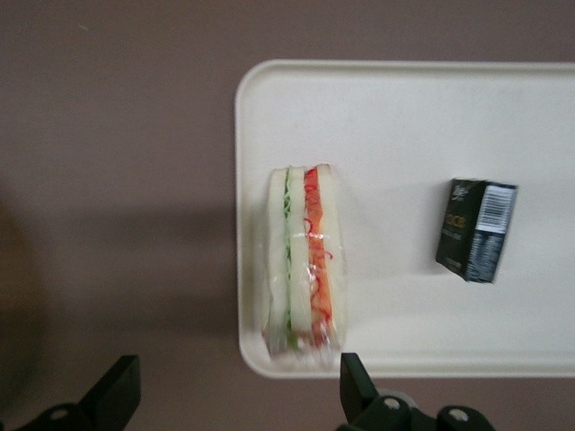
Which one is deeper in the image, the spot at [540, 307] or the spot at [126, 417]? the spot at [540, 307]
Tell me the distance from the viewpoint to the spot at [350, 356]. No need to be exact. 14cm
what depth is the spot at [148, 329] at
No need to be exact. 31cm
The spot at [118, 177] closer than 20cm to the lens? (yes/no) no
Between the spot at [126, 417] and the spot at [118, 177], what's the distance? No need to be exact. 22cm
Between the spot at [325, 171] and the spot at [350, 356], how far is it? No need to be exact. 17cm
